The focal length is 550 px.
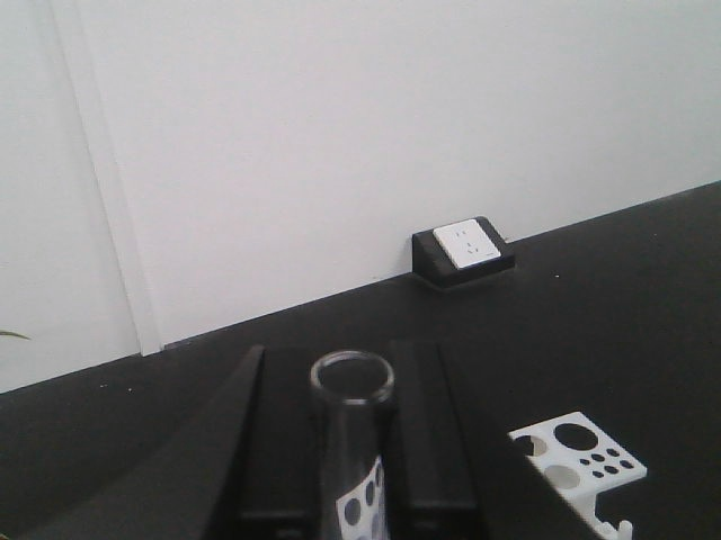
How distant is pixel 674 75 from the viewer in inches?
42.90

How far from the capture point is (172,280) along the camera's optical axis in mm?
759

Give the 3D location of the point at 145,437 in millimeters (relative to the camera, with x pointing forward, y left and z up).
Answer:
(603, 218, -207)

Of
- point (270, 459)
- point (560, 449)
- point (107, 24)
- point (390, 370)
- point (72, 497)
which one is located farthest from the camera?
point (107, 24)

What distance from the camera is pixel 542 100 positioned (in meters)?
0.96

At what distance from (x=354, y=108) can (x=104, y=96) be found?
0.33 metres

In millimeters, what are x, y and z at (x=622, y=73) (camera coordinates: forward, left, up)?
(1024, -498, 313)

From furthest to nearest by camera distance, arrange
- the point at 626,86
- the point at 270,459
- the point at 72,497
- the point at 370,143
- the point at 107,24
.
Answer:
1. the point at 626,86
2. the point at 370,143
3. the point at 107,24
4. the point at 72,497
5. the point at 270,459

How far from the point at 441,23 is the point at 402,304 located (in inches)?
16.63

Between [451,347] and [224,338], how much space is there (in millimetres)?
313

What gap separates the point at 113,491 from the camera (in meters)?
0.07

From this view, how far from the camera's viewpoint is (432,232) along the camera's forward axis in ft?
3.00

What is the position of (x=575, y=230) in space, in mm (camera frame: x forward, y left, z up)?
(1059, -428, 29)

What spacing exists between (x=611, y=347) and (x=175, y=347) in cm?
56.9

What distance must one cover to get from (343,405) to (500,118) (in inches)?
35.48

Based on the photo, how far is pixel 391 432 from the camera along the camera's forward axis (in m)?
0.10

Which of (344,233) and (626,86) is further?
(626,86)

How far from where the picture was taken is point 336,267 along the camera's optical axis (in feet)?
2.87

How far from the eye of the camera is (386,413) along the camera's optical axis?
101 millimetres

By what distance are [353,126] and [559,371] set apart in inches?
16.98

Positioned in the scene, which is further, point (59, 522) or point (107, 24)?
point (107, 24)

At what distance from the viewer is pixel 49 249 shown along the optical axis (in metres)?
0.68

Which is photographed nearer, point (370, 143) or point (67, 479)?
point (67, 479)
